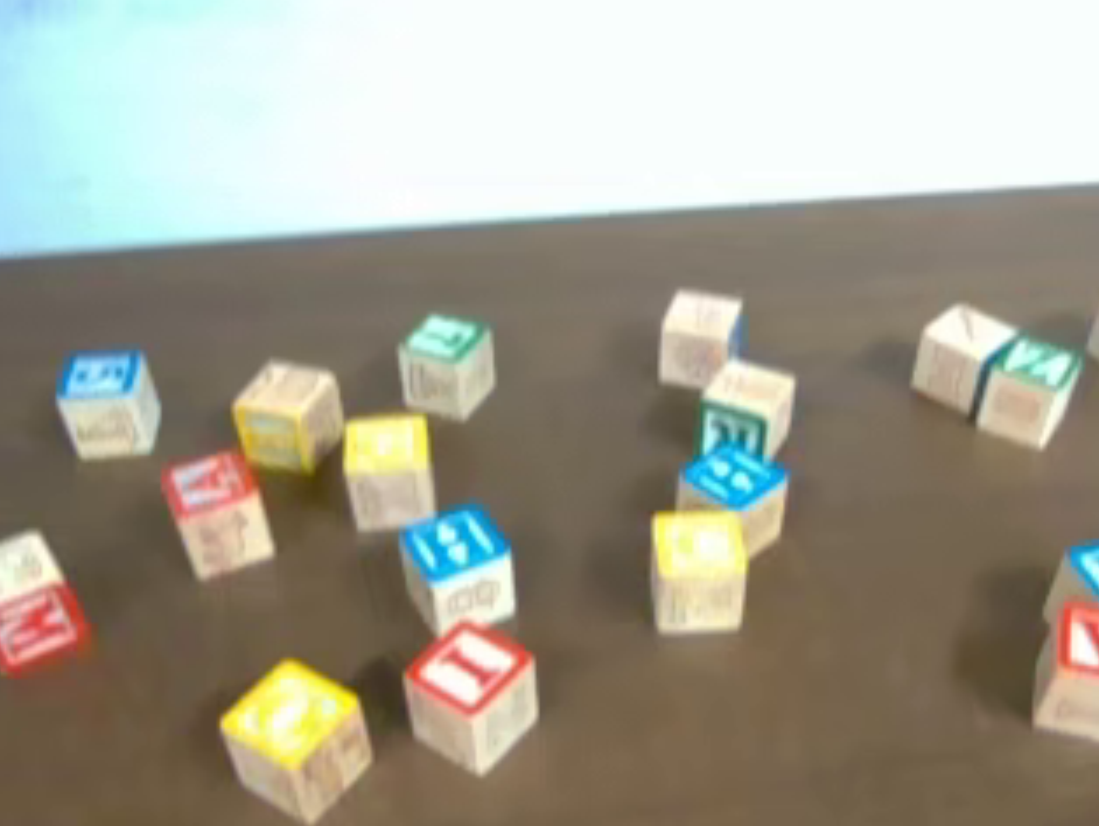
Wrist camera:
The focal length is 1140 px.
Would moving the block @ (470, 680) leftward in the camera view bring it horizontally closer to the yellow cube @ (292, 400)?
Yes

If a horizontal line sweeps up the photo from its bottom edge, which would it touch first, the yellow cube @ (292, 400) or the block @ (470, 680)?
The block

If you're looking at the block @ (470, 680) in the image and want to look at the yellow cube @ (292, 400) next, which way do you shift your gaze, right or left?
Left

